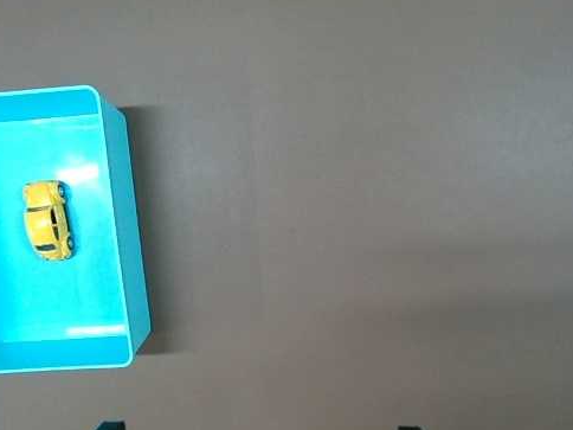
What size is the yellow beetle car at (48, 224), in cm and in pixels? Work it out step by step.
Actual size ≈ 10.1 cm
Opposite edges: (41, 182), (54, 260)
Apparent size = √((54 - 41)² + (260 - 182)²) = 79 px
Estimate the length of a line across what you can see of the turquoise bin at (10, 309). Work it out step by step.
Actual size ≈ 32.3 cm
Opposite edges: (14, 91), (37, 370)
Apparent size = √((37 - 14)² + (370 - 91)²) = 280 px
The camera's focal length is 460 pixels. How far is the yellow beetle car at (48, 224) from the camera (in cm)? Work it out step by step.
Distance = focal length × actual size / apparent size = 460 × 10.1 / 79 = 58.8 cm
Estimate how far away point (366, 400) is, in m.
0.653
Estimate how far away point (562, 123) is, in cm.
58.6
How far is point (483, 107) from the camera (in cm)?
58.3
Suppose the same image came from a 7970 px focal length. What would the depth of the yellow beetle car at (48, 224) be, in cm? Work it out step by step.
Distance = focal length × actual size / apparent size = 7970 × 10.1 / 79 = 1018.9 cm
